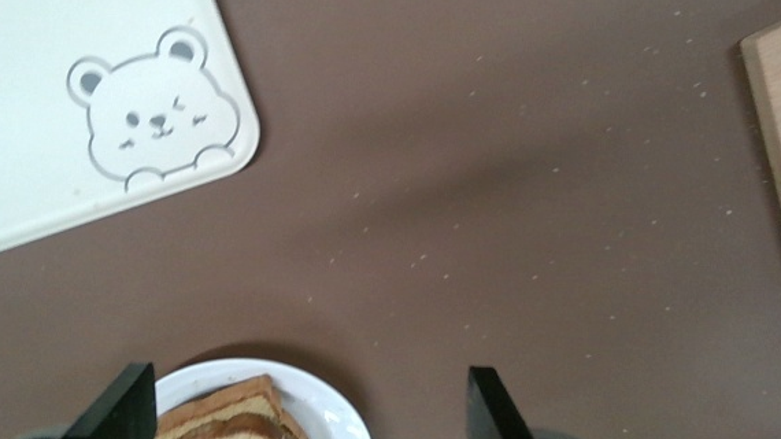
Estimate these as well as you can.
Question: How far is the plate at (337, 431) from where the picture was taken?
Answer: 44.2 cm

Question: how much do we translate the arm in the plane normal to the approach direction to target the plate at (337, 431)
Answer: Right by 0.2 cm, down by 17.7 cm

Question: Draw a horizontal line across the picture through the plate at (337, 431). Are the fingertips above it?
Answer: Yes

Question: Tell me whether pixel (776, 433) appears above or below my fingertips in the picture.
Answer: Below

